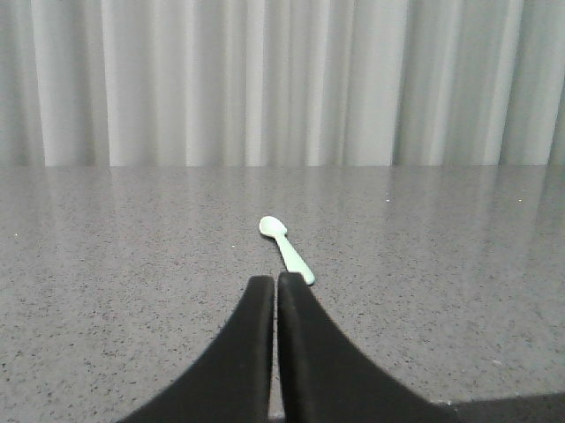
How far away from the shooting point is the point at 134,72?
2.670 feet

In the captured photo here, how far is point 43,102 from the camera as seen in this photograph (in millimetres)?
784

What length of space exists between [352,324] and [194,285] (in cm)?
14.5

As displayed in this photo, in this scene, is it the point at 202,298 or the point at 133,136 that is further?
the point at 133,136

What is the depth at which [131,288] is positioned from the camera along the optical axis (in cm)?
39.2

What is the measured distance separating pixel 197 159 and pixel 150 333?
55.6cm

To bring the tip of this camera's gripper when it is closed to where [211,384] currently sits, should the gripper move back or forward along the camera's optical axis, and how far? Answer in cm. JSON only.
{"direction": "back", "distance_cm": 5.2}

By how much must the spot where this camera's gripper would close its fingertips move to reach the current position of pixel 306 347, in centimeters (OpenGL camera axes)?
(0.6, 0.2, 3.9)

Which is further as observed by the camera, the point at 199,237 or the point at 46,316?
the point at 199,237

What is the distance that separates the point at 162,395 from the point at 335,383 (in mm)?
26

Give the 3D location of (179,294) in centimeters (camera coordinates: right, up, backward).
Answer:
(-8.2, -8.9, -38.4)

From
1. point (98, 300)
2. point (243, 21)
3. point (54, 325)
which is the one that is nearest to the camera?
point (54, 325)

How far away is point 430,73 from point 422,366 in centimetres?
71.4

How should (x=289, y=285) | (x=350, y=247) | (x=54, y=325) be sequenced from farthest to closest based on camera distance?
(x=350, y=247)
(x=54, y=325)
(x=289, y=285)

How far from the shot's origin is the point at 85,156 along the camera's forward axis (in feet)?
2.806

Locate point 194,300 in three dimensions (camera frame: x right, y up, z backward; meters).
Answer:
(-0.067, -0.092, -0.375)

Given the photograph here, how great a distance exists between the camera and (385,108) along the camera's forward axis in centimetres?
87.5

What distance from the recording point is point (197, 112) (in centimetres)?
83.0

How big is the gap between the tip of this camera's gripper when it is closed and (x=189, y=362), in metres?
0.206

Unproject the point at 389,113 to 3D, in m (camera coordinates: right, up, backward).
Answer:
(0.232, 0.160, -0.876)

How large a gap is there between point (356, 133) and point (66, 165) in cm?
56.8

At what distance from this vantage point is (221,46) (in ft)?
2.713

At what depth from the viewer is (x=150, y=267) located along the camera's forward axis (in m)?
0.432

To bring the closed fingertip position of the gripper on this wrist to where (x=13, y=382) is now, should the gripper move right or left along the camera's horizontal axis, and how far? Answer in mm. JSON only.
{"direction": "left", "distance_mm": 164}

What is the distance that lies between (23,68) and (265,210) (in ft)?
1.804

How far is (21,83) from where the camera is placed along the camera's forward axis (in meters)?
0.815

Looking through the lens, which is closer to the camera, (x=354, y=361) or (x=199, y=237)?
(x=354, y=361)
